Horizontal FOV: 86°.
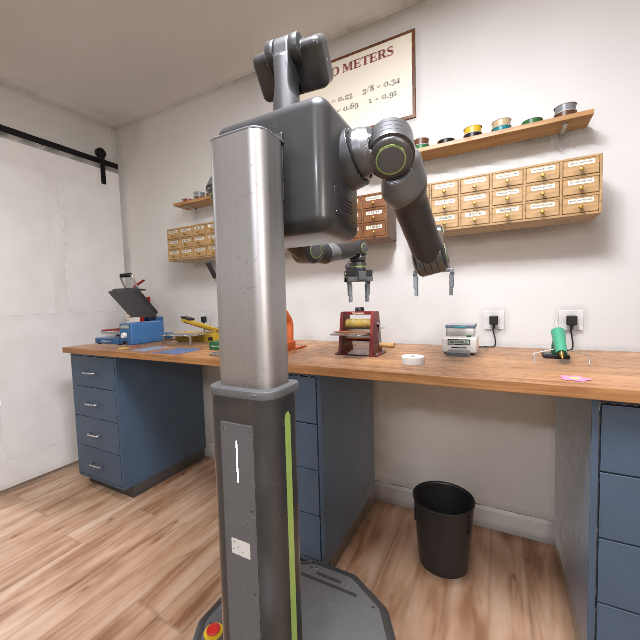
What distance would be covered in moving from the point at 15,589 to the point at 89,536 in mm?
303

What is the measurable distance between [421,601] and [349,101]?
7.226 feet

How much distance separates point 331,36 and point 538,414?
209.4 cm

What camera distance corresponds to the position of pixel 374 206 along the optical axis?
5.126ft

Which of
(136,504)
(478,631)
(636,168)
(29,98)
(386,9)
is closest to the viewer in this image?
(478,631)

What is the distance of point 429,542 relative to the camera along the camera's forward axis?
131.6 cm

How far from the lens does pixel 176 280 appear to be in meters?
2.44

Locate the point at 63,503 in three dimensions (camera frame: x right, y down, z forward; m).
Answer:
(-1.418, 1.014, 1.873)

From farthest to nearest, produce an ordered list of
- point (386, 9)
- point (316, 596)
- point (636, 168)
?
point (386, 9), point (636, 168), point (316, 596)

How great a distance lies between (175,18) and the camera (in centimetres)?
161.6

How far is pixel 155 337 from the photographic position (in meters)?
2.04

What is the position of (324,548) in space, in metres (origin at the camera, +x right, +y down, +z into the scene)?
(0.017, 0.864, 1.281)

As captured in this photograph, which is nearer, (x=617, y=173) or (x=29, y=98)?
(x=617, y=173)

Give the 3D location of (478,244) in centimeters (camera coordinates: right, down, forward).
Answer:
(71.3, -34.0, 152.5)

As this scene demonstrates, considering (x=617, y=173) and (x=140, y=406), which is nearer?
(x=617, y=173)

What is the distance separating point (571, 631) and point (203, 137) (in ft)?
9.62

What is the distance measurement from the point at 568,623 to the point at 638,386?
0.88 metres

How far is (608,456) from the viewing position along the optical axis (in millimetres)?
864

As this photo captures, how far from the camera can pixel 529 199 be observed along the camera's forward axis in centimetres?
128.5

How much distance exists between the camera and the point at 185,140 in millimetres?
2304

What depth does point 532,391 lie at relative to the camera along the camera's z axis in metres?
0.90

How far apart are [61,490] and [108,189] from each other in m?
2.06

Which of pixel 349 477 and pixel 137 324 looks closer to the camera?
pixel 349 477
